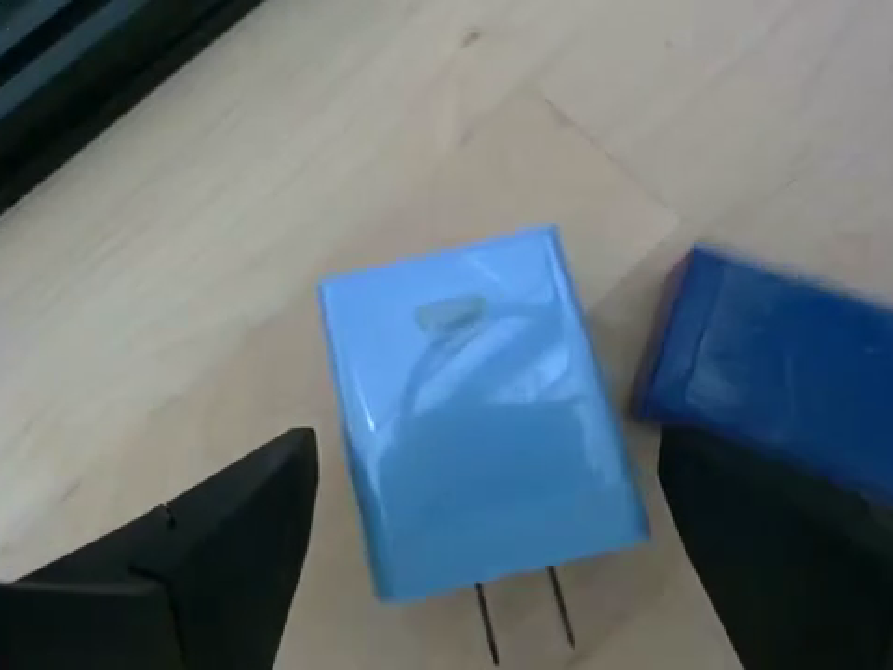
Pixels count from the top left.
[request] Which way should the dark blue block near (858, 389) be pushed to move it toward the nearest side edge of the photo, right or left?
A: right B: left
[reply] A: right
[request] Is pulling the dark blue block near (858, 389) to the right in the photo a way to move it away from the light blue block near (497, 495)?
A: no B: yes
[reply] B: yes
